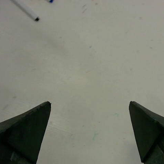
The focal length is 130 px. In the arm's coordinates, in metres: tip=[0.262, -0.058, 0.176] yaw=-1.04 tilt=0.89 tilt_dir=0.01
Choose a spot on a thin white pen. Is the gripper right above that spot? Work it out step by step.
Thin white pen: pixel (26, 9)
Going straight down, the gripper lands at: (53, 87)
Offset right in the image ~ -0.048 m
Offset up in the image ~ 0.153 m
Image right, in the arm's axes = (cos(yaw), sin(yaw)) = (cos(-1.04), sin(-1.04)) = (0.506, -0.862)
Image up, in the arm's axes = (-sin(yaw), cos(yaw)) = (0.862, 0.506)
Move = offset right * image right + offset up * image up = -0.048 * (0.506, -0.862) + 0.153 * (0.862, 0.506) = (0.108, 0.119) m
New position = tip + move = (0.262, -0.058) + (0.108, 0.119) = (0.370, 0.061) m
Distance to move = sqrt(0.108**2 + 0.119**2) = 0.161 m
Lined up (within 0.02 m)? 0.161 >= 0.02, so no
